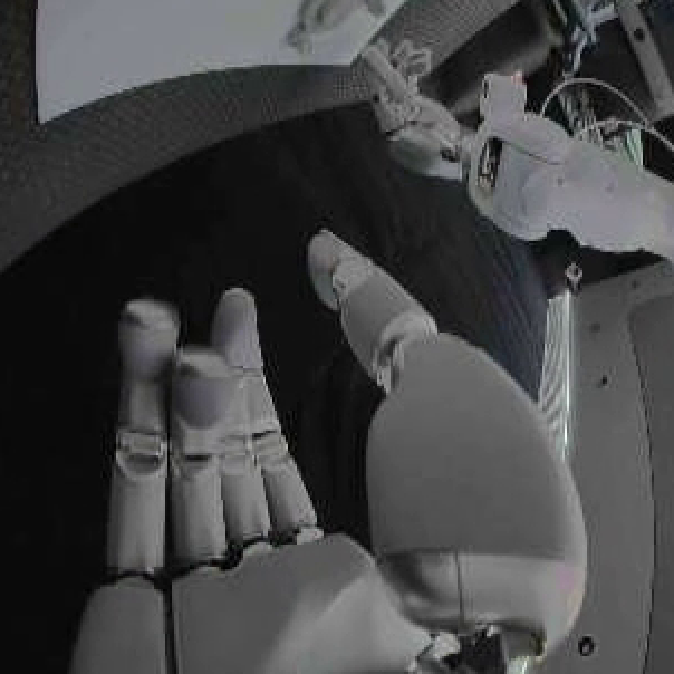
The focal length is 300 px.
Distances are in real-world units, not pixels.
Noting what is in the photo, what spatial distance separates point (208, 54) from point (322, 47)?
0.163 meters

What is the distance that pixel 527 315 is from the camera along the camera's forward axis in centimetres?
213.7

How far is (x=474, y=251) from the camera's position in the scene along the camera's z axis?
1.527 meters

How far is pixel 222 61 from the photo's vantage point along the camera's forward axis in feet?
0.701

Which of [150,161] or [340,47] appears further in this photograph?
[340,47]

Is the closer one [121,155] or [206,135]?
[121,155]

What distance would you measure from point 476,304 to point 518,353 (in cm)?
67.2

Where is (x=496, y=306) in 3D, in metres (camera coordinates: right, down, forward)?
(0.932, -0.152, 1.624)

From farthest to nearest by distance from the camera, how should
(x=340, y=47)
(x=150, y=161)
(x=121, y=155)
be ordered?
(x=340, y=47)
(x=150, y=161)
(x=121, y=155)

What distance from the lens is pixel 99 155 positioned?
0.187 metres

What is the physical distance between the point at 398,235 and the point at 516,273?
1571mm

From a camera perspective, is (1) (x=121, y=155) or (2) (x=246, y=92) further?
(2) (x=246, y=92)

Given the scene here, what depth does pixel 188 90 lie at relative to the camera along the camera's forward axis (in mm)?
217

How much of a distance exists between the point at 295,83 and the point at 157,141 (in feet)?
0.637

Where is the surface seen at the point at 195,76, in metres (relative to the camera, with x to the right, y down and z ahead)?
(-0.119, -0.183, 0.208)

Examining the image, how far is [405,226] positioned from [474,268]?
0.606m

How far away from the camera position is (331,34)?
0.935 ft

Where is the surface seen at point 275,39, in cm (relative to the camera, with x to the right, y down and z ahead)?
(-5.6, -23.1, 23.5)

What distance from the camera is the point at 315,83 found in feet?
1.240

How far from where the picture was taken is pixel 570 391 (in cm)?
203.6

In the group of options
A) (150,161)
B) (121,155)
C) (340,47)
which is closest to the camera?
(121,155)

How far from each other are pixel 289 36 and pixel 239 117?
0.112 meters

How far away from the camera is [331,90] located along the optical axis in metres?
0.431
